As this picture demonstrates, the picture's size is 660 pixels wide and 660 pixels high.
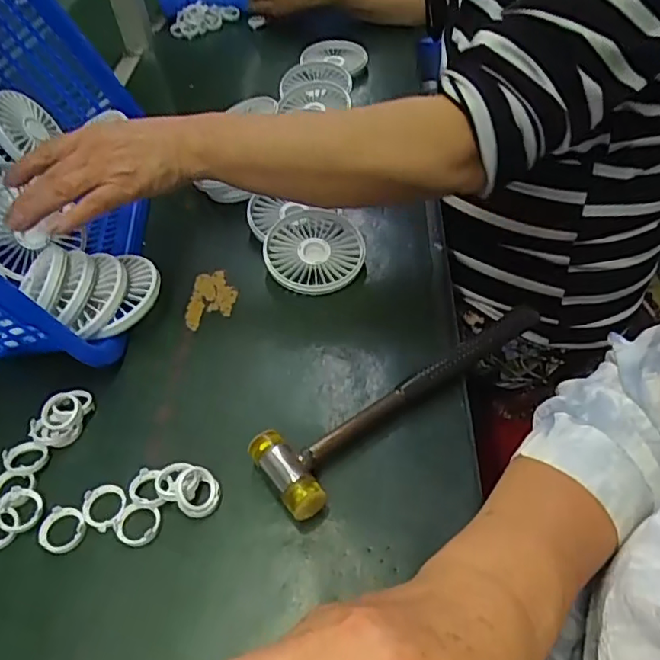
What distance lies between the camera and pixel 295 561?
13.74 inches

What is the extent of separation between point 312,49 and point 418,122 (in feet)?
1.300

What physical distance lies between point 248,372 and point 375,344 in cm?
10.7

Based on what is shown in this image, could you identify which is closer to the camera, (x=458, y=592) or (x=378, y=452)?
(x=458, y=592)

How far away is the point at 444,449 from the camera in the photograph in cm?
39.8

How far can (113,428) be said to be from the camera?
416 mm

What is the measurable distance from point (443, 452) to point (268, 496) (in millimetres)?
122

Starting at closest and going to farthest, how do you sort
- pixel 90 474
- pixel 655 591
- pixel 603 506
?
1. pixel 655 591
2. pixel 603 506
3. pixel 90 474

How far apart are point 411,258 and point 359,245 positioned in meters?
0.048

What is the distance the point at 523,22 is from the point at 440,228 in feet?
0.588

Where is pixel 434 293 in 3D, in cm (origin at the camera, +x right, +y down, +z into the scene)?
(8.9, -3.1, 49.4)

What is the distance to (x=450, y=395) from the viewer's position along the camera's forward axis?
0.417 meters

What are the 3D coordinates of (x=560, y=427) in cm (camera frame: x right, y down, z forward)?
(13.1, 5.6, 32.9)

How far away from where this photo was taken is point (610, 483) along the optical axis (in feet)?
0.978

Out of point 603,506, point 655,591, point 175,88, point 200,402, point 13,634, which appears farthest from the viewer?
point 175,88

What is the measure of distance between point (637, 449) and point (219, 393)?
27.6 cm

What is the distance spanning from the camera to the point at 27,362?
0.445 metres

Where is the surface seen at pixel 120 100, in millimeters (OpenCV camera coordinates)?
(-215, -236, 595)

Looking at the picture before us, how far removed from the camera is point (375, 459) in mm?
385

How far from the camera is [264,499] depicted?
0.376 m

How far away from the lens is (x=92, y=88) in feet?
1.901

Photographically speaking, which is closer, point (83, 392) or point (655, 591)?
point (655, 591)

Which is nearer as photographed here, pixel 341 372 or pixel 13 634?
pixel 13 634
